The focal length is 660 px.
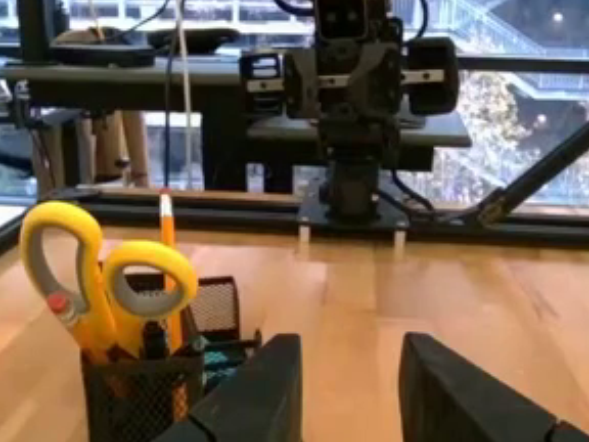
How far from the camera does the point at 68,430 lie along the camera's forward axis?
40.0 centimetres

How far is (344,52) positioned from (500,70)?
276.0 cm

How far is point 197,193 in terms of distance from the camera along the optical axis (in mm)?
876

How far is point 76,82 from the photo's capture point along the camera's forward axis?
1.106 meters

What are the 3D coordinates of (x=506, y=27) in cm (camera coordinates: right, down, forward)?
(97.0, -88.3, 306.9)

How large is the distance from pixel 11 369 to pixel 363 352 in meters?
0.258

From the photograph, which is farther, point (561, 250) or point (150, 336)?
point (561, 250)

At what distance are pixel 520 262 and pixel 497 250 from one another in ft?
0.127

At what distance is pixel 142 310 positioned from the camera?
27.9cm

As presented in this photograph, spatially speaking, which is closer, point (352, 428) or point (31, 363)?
point (352, 428)

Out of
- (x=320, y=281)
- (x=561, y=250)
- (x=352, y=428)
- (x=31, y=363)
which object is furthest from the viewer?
(x=561, y=250)

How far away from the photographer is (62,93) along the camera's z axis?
1123 mm

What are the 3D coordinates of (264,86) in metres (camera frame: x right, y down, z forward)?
(-0.027, -0.120, 0.603)

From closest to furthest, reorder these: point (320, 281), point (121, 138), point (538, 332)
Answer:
point (538, 332) < point (320, 281) < point (121, 138)

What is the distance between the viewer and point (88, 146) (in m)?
2.522

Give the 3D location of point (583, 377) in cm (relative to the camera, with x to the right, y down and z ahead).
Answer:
(20.9, 11.3, 47.3)

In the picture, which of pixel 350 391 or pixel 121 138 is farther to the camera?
pixel 121 138

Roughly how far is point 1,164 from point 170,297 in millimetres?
3282

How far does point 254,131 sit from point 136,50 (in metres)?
0.289

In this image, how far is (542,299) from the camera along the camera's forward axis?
1.994 feet

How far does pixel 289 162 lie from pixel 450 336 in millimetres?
575

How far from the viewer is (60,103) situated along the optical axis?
1146 mm

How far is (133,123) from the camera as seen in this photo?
2.747m
